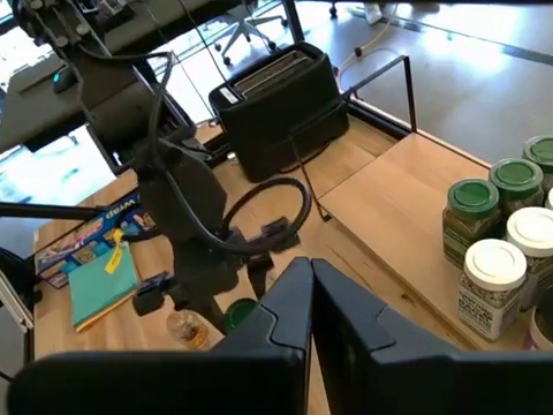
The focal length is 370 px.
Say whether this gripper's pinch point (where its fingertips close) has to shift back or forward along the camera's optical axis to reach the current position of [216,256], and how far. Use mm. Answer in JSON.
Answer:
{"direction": "forward", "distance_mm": 212}

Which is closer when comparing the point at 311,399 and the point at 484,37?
the point at 311,399

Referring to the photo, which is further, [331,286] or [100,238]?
[100,238]

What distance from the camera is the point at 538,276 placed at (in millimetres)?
325

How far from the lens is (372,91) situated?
7.360 feet

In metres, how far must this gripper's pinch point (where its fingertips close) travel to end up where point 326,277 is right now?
0.020

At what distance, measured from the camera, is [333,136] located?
726mm

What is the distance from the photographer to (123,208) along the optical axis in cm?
71.1

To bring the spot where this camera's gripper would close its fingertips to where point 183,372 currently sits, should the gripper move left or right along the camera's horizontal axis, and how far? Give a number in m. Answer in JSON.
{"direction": "left", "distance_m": 0.019}

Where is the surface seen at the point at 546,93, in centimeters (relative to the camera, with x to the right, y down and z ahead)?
(126.1, -53.0, 173.1)

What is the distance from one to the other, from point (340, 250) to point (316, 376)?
183mm

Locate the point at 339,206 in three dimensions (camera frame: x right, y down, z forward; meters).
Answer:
(0.092, -0.001, 0.551)

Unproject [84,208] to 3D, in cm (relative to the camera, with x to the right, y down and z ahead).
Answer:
(-38.1, 0.1, 73.5)

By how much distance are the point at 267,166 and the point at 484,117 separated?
1513mm

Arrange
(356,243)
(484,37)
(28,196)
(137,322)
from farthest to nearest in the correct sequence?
(28,196) > (484,37) > (137,322) > (356,243)

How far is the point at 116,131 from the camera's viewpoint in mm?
320

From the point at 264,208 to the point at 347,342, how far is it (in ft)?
1.986

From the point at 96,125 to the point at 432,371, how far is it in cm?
33.8

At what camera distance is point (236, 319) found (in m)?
0.413

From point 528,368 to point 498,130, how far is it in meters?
1.955

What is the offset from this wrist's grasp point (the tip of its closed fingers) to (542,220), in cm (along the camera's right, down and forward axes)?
(21.8, -0.8, 21.0)

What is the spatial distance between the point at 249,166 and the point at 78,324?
0.398 meters

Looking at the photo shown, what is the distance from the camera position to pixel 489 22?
230.1 centimetres

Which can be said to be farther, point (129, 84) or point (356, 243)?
point (356, 243)

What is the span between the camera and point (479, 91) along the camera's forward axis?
1.909 m

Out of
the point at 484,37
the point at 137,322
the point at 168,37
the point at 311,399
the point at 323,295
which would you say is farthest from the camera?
the point at 484,37

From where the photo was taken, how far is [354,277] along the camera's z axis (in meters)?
0.518
